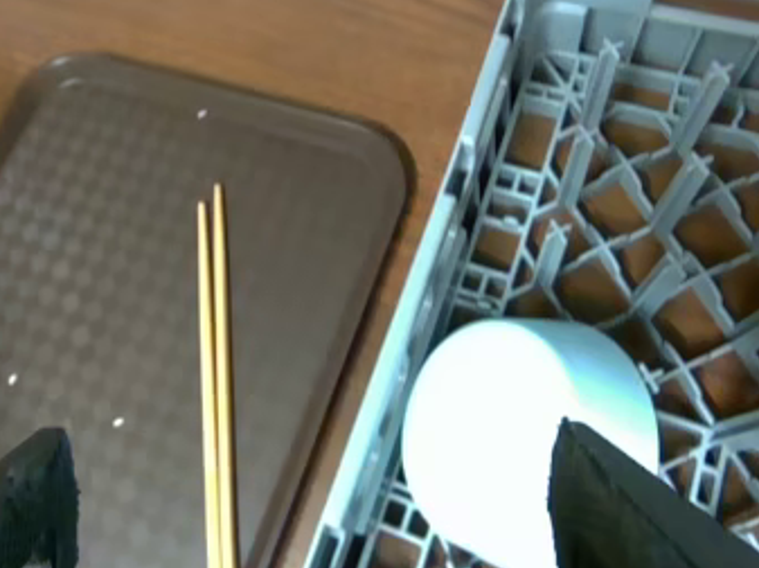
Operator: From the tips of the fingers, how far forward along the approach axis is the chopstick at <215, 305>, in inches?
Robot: Still 12.6 inches.
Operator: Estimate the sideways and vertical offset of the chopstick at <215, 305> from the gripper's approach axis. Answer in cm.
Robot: Move the gripper 6.7 centimetres left and 16.7 centimetres down.
